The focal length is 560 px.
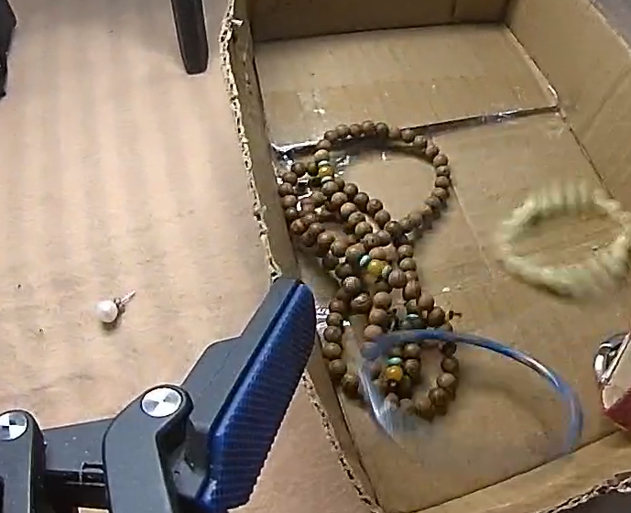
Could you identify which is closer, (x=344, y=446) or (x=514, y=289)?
(x=344, y=446)

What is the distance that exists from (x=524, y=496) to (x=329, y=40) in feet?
0.791

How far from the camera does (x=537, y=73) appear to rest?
0.925 feet

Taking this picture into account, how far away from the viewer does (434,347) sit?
0.684 ft

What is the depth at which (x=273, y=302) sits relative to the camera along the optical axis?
113mm

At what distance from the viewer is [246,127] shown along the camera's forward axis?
201 mm

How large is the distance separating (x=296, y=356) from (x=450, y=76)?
216 millimetres

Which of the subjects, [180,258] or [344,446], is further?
[180,258]

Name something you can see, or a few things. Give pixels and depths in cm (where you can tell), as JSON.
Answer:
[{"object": "brown wooden beads", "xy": [374, 245], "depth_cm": 21.8}, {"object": "clear bangle", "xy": [474, 387]}, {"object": "tan blanket", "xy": [16, 162], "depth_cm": 26.1}]

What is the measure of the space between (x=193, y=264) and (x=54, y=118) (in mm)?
121

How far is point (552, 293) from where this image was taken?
8.69 inches

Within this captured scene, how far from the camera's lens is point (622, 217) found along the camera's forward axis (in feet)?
0.783

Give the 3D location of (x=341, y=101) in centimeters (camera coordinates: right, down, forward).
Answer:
(1.1, -7.5, 26.9)

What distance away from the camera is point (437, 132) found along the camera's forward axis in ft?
0.861

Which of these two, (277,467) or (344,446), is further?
(277,467)

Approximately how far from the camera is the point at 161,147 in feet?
0.875

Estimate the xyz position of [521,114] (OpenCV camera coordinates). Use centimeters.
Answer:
(10.5, -7.2, 26.8)

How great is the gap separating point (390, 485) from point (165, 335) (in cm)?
10.2
